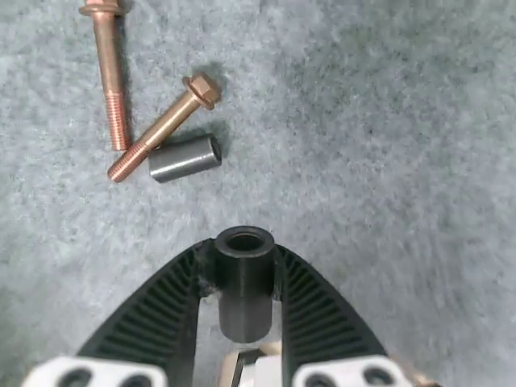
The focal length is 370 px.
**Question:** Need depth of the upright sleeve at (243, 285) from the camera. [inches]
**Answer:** 4.5

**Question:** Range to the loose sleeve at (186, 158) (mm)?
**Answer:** 180

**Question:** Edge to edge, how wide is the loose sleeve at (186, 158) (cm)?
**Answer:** 1.7

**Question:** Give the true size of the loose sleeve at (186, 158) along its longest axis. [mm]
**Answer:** 37

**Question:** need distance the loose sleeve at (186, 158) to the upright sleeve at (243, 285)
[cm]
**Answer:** 8.5

